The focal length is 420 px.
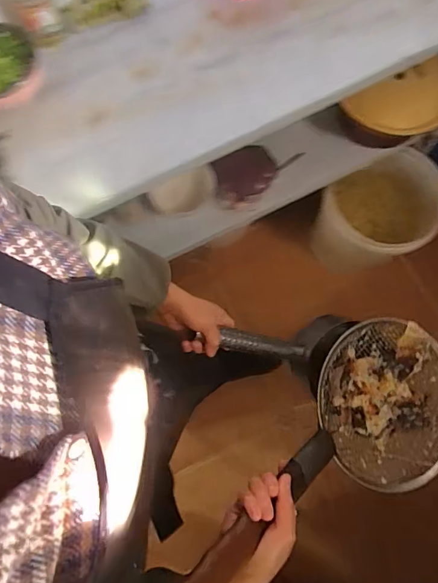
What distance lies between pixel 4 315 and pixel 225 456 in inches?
47.06

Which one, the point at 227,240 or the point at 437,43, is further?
the point at 227,240

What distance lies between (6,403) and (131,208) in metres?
0.80

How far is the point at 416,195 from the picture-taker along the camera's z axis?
1246mm

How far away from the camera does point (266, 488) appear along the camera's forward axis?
50.7 centimetres

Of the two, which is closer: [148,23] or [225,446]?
[148,23]

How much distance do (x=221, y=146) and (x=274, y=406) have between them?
2.879 feet

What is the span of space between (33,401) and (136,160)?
1.666 feet

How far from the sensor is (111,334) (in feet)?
1.04

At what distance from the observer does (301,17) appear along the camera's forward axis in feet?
2.47

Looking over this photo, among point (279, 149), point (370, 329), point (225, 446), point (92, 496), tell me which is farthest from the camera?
point (225, 446)

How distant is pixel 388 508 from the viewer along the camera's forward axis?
125.1 cm

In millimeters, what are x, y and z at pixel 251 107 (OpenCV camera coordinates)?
(56, -317, 703)

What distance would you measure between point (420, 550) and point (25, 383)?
4.158 feet

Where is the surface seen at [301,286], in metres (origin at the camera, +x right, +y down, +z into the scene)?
(0.277, -0.020, 1.442)

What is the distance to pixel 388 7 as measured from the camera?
757 mm

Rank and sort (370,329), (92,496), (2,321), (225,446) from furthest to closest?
(225,446) → (370,329) → (92,496) → (2,321)

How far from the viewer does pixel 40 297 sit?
0.27m

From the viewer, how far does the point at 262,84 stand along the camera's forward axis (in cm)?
71.2

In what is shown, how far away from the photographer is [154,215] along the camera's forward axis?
3.266ft

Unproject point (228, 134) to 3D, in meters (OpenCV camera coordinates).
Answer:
(0.015, -0.267, 0.695)

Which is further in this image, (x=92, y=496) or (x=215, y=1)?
(x=215, y=1)

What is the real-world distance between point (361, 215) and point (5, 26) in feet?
3.47
